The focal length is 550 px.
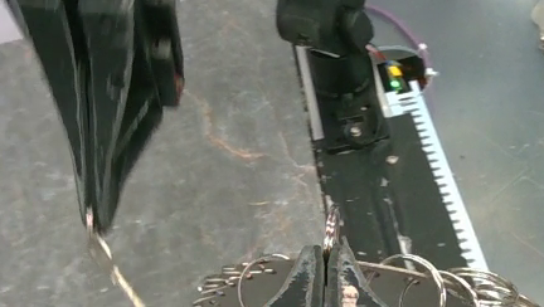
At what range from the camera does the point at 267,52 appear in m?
0.723

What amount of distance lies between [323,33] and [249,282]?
1.330 feet

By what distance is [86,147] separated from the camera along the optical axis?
28.0 cm

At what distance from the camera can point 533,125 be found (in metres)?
0.543

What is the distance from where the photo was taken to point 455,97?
1.946ft

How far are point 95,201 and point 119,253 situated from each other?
0.961 feet

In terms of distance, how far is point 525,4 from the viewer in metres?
0.667

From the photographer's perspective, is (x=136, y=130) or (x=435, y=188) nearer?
(x=136, y=130)

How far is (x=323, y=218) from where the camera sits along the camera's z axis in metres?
0.532

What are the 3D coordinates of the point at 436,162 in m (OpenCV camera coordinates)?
(0.168, 0.010, 0.541)

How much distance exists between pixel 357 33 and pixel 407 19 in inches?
7.70

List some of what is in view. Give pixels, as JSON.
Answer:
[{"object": "rings", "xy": [427, 287]}, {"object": "thin silver key", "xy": [115, 268]}]

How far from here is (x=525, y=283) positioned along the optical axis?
436 millimetres

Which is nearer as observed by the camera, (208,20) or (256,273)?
(256,273)

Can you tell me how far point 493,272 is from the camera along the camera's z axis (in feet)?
1.477

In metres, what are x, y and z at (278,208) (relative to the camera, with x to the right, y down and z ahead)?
(0.009, 0.056, 0.554)

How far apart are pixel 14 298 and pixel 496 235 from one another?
0.470m

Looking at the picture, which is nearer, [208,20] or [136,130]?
[136,130]
